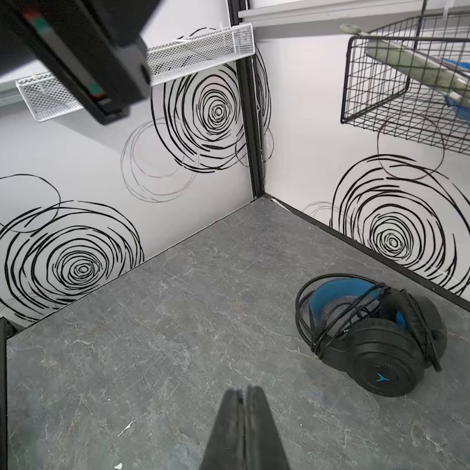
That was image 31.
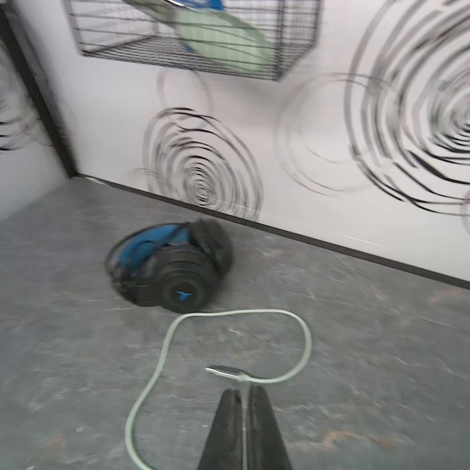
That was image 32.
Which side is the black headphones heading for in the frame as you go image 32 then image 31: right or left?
Right.

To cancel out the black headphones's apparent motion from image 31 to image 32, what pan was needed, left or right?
Left.

